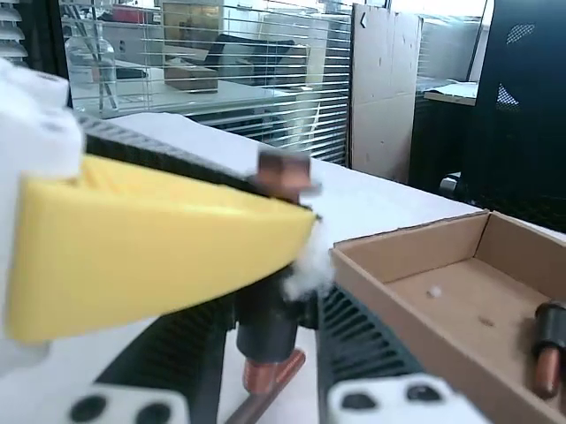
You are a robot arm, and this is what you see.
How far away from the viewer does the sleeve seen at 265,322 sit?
12.0cm
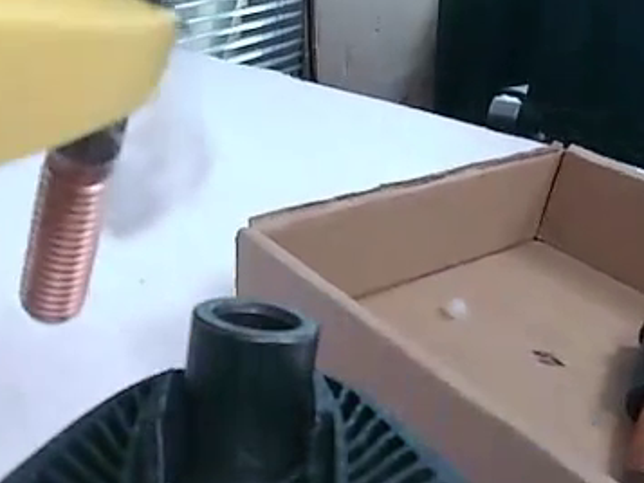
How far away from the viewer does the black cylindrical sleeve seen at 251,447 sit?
11.5cm
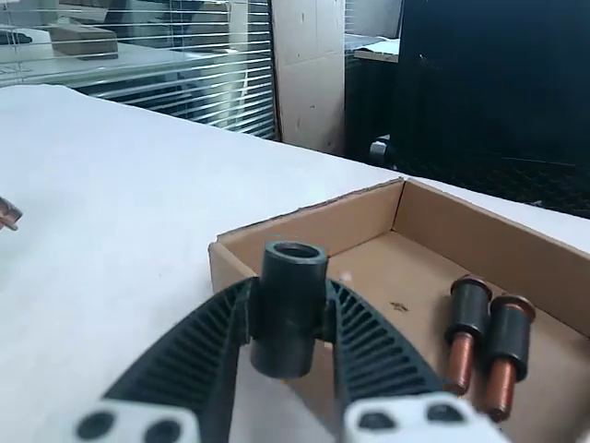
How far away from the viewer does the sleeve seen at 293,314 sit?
11.6cm
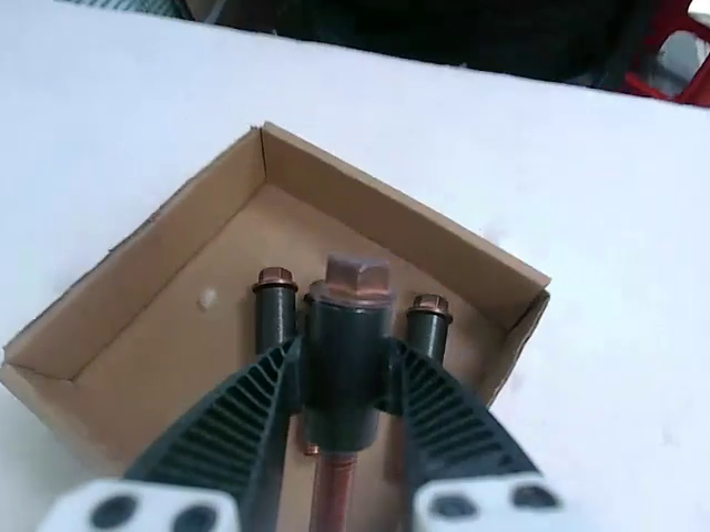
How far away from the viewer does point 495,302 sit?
22.8cm
